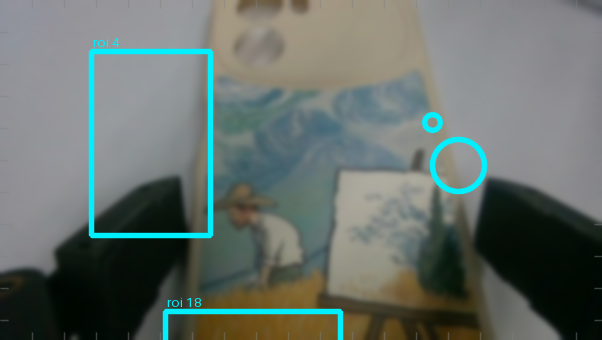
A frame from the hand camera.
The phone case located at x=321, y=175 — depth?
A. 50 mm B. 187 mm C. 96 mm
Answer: C.
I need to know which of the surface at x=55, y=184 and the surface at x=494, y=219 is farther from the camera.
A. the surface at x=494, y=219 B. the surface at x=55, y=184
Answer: B.
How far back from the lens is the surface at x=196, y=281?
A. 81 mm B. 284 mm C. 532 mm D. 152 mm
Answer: A.
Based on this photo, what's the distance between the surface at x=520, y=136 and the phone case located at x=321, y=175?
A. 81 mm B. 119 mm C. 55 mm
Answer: A.
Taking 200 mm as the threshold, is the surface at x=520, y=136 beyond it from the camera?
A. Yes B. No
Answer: B.
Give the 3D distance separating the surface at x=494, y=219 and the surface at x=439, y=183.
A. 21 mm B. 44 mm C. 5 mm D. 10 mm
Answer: A.
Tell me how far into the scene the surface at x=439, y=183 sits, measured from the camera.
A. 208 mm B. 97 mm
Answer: B.
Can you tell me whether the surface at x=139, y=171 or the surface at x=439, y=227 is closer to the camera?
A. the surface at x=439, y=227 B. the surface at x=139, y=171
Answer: A.
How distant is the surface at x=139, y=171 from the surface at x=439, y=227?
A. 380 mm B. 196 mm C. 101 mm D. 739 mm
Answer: C.
